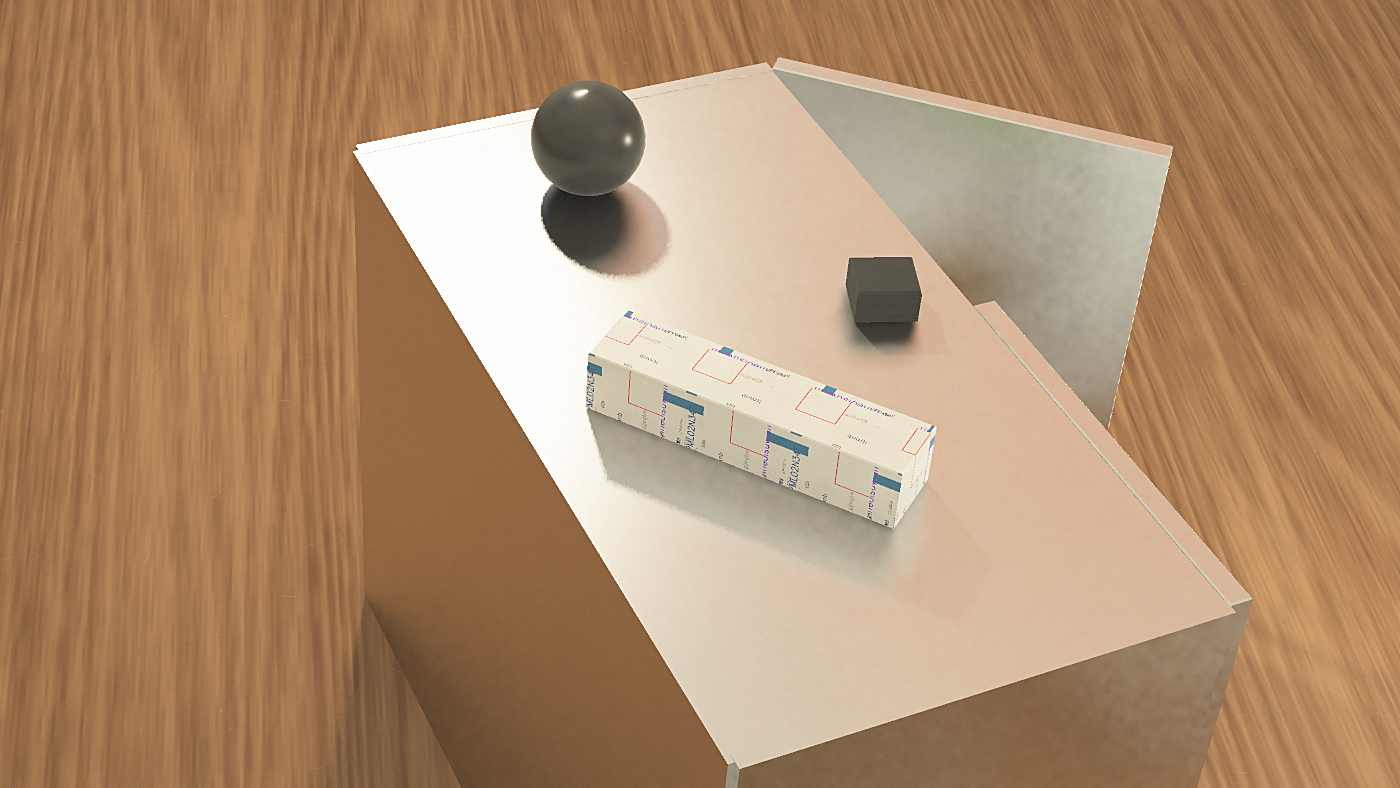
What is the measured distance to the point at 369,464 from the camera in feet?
5.33

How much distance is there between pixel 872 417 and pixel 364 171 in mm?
375

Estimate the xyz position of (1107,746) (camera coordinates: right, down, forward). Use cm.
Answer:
(20.5, 17.7, 126.0)

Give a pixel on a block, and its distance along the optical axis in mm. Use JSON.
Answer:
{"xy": [883, 289], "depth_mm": 1379}

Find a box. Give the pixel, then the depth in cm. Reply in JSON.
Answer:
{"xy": [760, 418], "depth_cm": 126.5}

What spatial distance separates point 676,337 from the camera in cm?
131.0

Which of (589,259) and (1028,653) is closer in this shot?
(1028,653)

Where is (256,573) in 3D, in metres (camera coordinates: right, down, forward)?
(-0.307, 0.124, 1.732)

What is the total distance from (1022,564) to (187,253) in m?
0.96

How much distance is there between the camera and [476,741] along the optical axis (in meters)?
1.54

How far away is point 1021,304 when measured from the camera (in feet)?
5.37

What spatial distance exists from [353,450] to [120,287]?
26.8cm

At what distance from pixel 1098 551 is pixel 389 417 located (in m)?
0.49

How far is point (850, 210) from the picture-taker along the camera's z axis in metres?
1.47

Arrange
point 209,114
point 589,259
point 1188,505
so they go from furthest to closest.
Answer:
point 209,114
point 1188,505
point 589,259

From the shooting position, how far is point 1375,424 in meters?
1.94

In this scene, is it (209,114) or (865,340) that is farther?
(209,114)

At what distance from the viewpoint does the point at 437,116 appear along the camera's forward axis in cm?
217.2

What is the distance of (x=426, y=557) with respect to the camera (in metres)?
1.54
